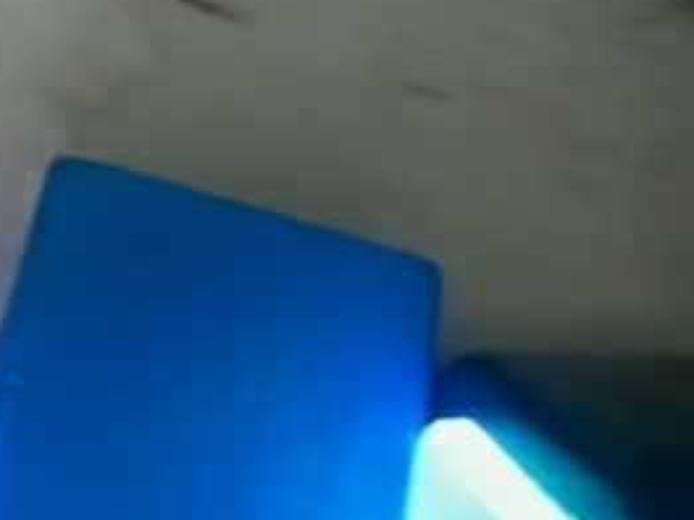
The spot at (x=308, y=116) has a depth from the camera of 9.0 cm.
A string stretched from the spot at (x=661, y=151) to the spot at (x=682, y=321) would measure 1.8 cm.
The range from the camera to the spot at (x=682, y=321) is 10.2 cm.
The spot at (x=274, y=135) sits 8.9 cm from the camera.
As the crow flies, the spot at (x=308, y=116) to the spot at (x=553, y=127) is 2.6 cm.
